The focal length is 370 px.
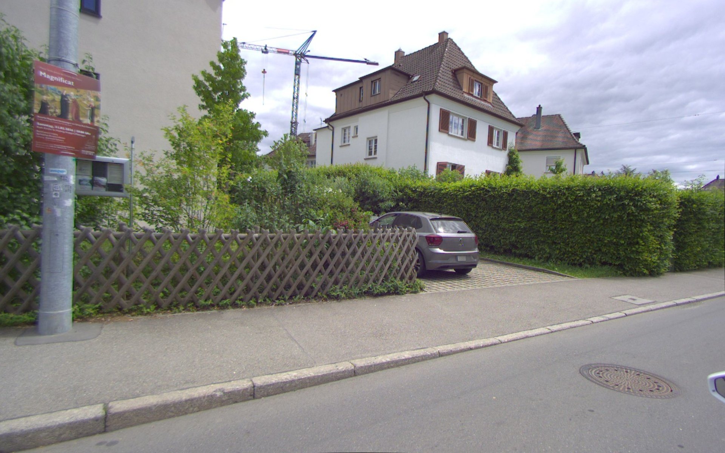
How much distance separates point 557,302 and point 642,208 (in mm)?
5961

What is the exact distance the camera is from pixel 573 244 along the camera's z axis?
36.5ft

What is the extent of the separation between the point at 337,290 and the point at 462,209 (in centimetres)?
879

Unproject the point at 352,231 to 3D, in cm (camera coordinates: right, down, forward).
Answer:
(-24, 5, 703)

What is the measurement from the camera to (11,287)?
405 centimetres

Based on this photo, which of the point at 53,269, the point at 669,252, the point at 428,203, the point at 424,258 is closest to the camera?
the point at 53,269

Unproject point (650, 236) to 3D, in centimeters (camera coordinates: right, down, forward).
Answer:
(828, 22, 1079)

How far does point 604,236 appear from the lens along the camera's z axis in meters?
10.7

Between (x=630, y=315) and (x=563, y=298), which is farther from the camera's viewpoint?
(x=563, y=298)

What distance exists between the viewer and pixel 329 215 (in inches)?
274

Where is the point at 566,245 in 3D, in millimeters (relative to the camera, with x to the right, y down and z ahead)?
(6032, 484, 11121)

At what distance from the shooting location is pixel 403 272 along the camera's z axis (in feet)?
22.6

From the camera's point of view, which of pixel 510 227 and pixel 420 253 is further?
pixel 510 227

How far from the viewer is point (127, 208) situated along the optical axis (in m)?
5.58

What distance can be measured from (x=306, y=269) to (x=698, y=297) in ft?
28.9

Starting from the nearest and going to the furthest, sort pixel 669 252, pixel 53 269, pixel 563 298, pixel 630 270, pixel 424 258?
pixel 53 269 < pixel 563 298 < pixel 424 258 < pixel 630 270 < pixel 669 252

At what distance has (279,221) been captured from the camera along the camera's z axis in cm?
578

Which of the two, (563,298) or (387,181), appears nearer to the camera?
(563,298)

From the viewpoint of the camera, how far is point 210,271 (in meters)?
6.16

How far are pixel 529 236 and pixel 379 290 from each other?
7423 millimetres

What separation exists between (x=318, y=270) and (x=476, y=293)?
297cm

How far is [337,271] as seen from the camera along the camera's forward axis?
21.4ft

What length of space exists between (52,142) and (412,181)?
1332cm
